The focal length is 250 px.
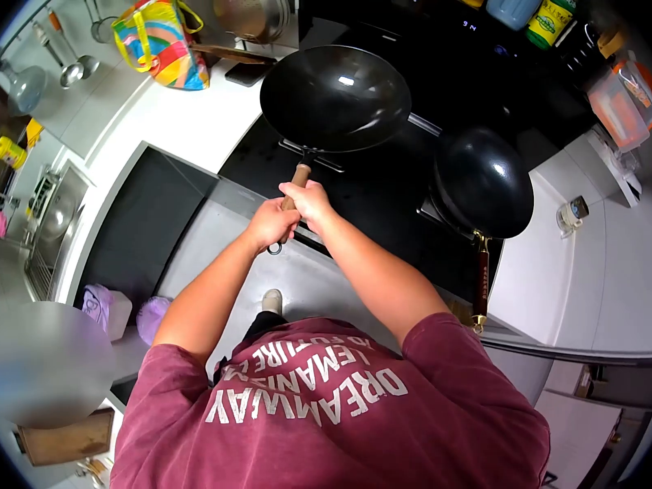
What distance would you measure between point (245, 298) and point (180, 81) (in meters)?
1.124

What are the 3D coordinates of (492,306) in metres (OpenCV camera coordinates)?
(0.502, 0.187, 0.620)

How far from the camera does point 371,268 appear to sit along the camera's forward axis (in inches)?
13.80

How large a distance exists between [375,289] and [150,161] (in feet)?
4.672

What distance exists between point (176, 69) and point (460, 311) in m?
1.236

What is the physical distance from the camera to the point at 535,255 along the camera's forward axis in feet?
2.228

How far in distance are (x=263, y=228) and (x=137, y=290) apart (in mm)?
1197

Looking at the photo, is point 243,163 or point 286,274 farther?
point 286,274

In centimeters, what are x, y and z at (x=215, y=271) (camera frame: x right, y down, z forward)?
(-16.1, 3.9, 33.9)

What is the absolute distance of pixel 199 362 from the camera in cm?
28.0

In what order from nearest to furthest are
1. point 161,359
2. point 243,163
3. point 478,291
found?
1. point 161,359
2. point 478,291
3. point 243,163

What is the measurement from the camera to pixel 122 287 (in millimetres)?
1048

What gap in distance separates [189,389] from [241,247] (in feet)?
0.740

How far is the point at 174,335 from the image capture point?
0.268 m

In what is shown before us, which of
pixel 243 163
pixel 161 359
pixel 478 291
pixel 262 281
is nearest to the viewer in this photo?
pixel 161 359

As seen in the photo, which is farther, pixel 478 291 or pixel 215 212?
pixel 215 212

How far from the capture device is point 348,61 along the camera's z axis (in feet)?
1.587

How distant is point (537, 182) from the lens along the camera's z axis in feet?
2.245

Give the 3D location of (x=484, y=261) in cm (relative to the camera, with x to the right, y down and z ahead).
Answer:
(33.6, 3.6, 45.5)

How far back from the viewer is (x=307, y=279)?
54.73 inches

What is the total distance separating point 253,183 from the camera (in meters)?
0.664

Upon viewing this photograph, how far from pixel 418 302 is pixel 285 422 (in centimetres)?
23.3
